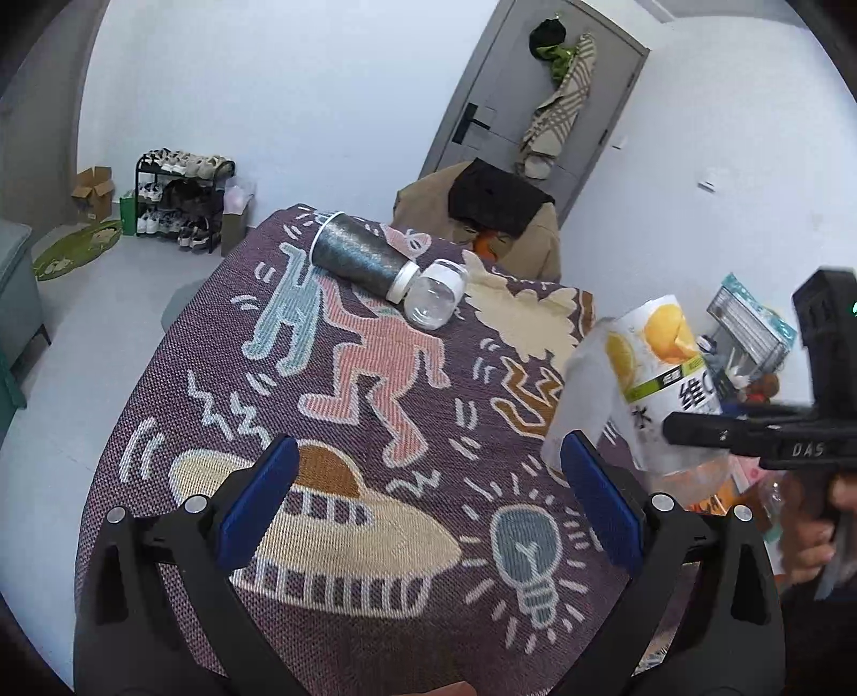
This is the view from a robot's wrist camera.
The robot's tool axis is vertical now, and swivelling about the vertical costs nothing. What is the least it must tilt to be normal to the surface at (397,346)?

0°.

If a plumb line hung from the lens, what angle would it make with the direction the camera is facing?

52°.

